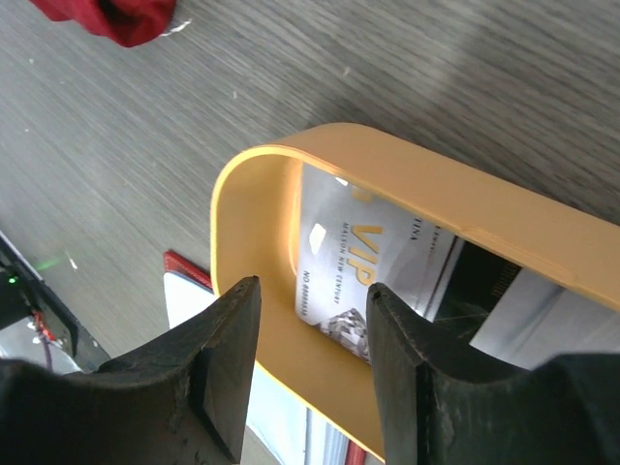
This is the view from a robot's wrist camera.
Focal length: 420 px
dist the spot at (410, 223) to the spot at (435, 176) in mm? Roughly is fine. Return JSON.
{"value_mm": 24}
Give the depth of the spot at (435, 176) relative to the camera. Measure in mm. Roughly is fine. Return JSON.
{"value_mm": 115}
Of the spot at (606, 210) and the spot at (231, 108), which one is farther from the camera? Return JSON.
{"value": "spot at (231, 108)"}
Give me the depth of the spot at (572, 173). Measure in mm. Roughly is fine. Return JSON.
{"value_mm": 114}
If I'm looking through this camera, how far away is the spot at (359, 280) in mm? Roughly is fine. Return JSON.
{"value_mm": 159}
